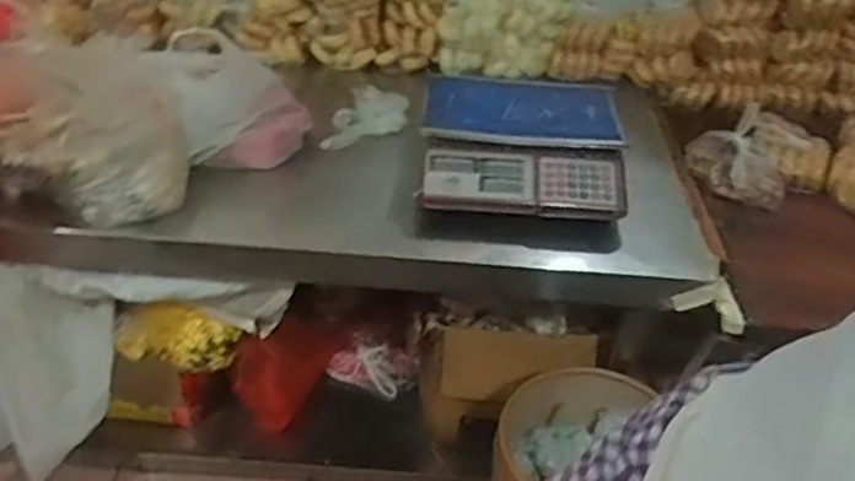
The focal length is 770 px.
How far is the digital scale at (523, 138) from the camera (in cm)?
126.6
